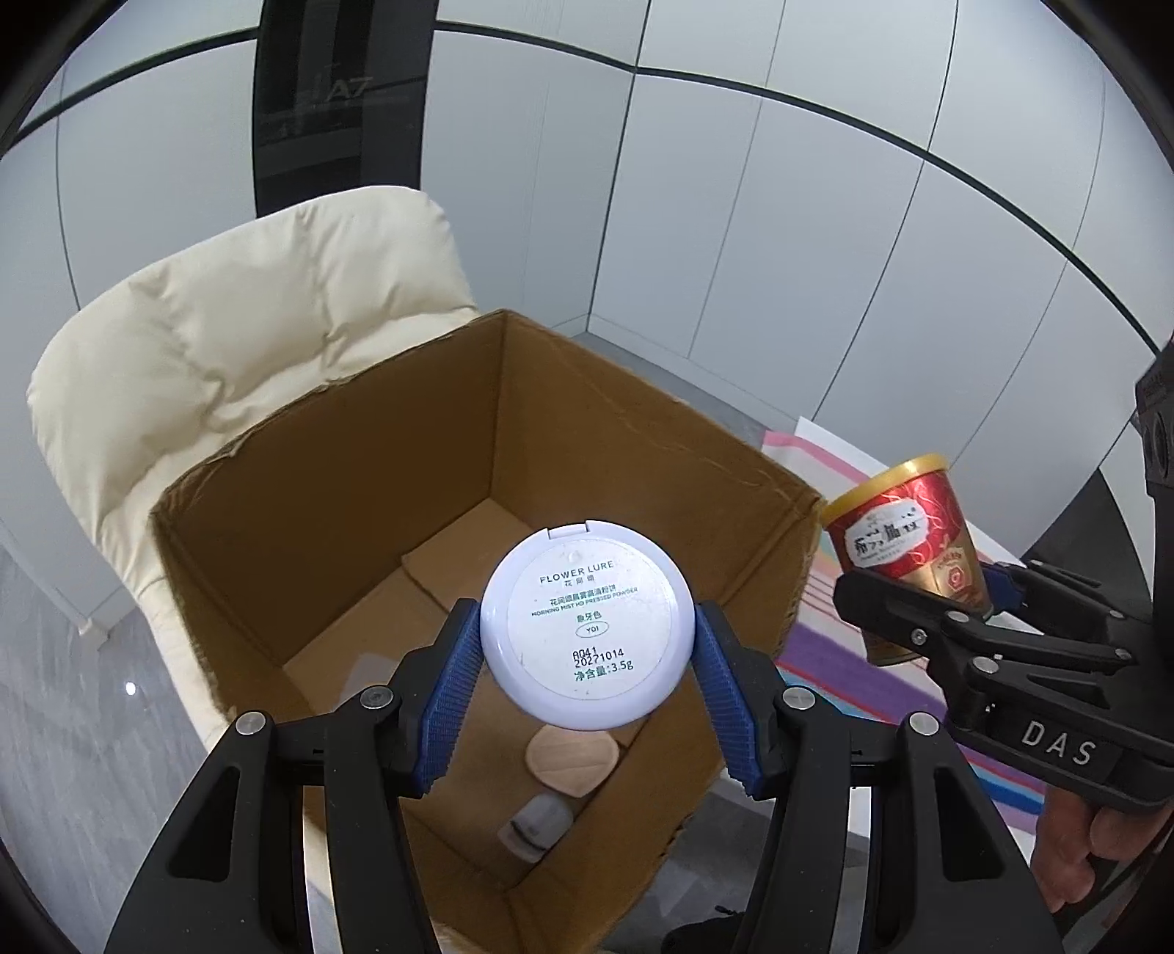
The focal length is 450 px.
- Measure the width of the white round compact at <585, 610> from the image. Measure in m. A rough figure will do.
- Approximately 0.05 m
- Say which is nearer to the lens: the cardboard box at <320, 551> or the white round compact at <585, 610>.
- The white round compact
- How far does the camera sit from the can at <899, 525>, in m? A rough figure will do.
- Approximately 0.12 m
